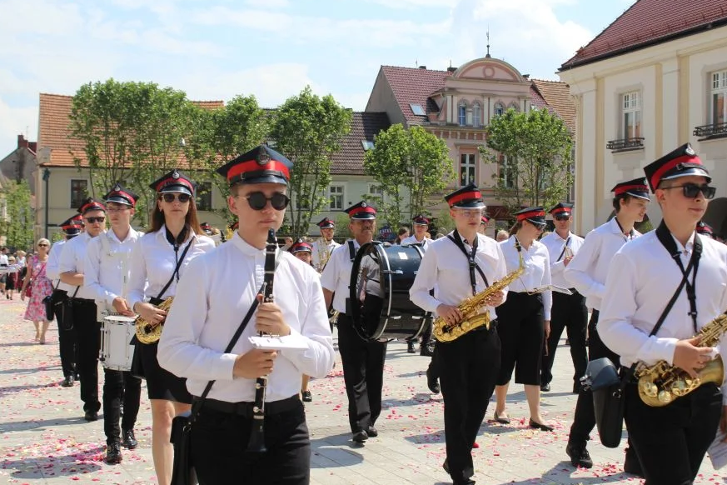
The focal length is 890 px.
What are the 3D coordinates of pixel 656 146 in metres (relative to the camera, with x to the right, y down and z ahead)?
(10.69, -3.51, 32.32)

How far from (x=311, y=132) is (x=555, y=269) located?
39.9 metres

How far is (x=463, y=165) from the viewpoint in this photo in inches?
2183

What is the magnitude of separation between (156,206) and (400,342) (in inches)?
483

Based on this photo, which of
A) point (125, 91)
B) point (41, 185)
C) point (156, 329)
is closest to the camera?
point (156, 329)

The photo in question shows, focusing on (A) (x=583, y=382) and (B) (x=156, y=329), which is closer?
(A) (x=583, y=382)

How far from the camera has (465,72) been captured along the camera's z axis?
54442 mm

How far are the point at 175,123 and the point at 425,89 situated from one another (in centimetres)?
1698

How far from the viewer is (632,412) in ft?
14.2

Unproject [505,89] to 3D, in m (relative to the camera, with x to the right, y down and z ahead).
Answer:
(8.78, -9.47, 55.04)

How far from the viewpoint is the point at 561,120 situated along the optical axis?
49.4 meters

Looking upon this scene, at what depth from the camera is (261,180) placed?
3947mm

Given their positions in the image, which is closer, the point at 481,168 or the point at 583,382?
the point at 583,382

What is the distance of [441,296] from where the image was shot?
7109 millimetres

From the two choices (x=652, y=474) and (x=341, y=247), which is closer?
(x=652, y=474)

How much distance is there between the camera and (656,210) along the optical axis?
32145 millimetres

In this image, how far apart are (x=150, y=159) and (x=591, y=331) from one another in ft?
155

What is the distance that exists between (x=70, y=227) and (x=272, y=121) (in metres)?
38.1

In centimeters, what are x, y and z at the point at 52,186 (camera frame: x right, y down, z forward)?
(-2057, -371, 5882)

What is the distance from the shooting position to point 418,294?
716 centimetres

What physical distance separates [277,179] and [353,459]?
14.7 feet

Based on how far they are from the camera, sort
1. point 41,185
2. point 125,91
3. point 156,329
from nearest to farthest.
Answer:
point 156,329, point 125,91, point 41,185

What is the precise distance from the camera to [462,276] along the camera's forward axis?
277 inches
